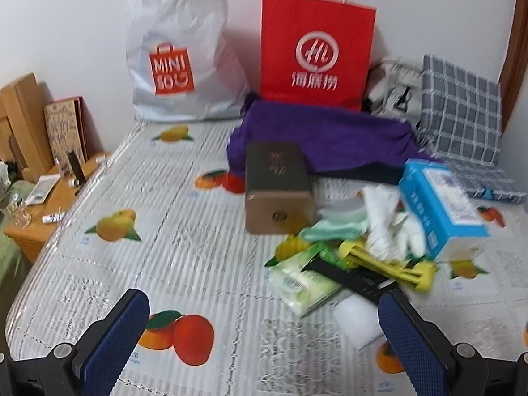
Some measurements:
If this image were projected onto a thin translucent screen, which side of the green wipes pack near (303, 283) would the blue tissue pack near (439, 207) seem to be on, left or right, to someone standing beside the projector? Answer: Right
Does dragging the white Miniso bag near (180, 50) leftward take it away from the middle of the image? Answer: Yes
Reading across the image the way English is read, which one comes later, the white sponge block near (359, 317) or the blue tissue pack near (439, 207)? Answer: The blue tissue pack
